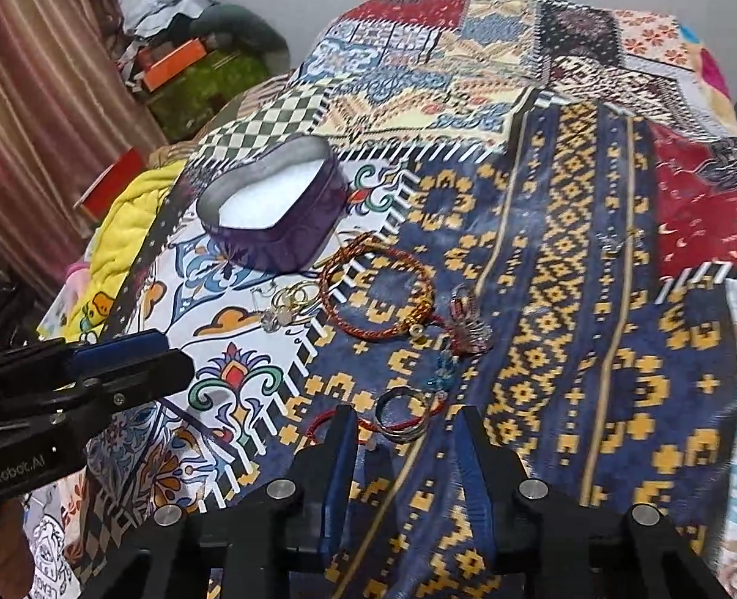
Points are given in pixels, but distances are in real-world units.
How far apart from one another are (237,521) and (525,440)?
4.16 inches

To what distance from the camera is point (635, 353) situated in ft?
0.371

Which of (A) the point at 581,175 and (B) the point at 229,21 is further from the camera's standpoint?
(B) the point at 229,21

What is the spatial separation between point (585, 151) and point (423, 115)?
116 millimetres

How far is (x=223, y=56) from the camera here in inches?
53.40

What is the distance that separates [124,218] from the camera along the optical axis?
0.501m

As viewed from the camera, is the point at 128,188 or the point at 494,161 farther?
the point at 128,188

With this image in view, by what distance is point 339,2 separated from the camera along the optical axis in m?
1.228

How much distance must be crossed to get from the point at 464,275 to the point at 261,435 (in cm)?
12.1

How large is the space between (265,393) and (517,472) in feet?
0.407

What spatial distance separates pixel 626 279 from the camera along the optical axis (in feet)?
0.492

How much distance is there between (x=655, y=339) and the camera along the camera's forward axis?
111 millimetres

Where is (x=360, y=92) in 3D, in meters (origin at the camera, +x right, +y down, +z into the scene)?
(-0.010, -0.183, 0.298)

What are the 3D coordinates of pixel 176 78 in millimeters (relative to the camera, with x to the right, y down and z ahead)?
(-841, -957, 1265)

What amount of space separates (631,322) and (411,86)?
0.823 feet

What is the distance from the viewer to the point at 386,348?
6.56 inches

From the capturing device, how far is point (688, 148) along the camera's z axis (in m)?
0.160

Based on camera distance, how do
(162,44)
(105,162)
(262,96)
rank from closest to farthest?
(262,96) → (162,44) → (105,162)

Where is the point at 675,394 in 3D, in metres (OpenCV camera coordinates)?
(0.097, 0.029, 0.087)

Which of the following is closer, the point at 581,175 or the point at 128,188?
the point at 581,175

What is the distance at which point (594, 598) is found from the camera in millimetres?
38

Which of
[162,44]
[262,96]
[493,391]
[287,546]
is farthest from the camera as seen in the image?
[162,44]

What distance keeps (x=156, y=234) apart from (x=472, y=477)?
36.5 centimetres
